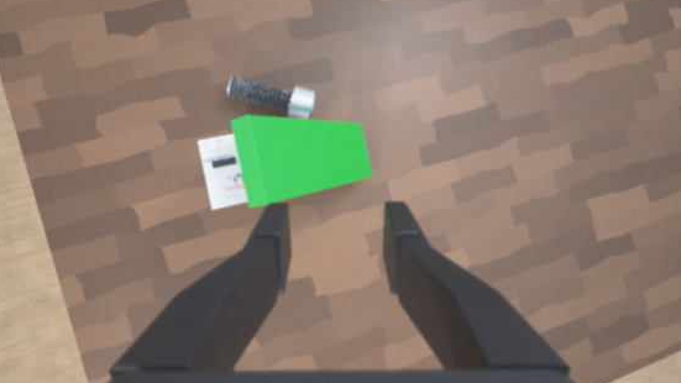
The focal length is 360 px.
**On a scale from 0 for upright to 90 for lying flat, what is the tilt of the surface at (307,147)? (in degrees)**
roughly 38 deg

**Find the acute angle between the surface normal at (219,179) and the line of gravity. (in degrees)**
roughly 0 deg

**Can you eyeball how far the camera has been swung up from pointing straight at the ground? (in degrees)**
roughly 10 deg

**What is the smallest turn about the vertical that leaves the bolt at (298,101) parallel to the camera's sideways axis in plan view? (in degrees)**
roughly 13 deg

